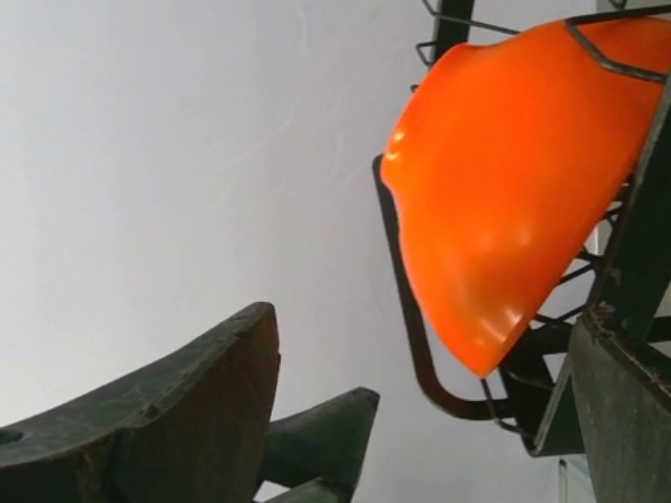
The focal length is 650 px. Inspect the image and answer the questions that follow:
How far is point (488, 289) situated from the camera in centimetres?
14.8

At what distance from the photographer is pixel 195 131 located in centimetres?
69.1

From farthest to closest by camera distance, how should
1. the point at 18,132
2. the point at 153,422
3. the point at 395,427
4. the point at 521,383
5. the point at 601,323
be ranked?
the point at 395,427, the point at 18,132, the point at 521,383, the point at 601,323, the point at 153,422

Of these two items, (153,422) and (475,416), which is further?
(475,416)

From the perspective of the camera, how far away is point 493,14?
0.711 meters

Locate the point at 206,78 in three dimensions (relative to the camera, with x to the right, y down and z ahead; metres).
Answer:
(-0.128, -0.176, 0.688)

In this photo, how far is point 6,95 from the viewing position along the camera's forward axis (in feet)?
2.196

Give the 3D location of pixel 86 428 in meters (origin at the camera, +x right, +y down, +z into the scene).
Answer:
(-0.030, 0.022, 0.085)

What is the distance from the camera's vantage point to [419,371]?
21.2cm

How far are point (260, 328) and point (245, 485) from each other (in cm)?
3.1

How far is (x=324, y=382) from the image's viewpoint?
2.364 ft

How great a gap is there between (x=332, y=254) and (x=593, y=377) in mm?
592

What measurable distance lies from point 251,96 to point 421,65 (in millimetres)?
185

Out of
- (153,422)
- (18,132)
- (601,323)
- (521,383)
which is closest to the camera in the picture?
(153,422)

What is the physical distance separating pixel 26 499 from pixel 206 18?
681mm

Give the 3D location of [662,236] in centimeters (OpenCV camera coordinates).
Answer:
(7.1, -0.3, 13.1)

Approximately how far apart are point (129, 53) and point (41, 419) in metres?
0.647

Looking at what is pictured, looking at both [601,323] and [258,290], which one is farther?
[258,290]

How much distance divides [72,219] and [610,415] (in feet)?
2.134

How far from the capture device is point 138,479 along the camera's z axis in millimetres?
84

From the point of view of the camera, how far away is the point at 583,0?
2.192ft

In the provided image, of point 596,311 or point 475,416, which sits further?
point 475,416

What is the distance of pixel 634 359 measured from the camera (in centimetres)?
10.3
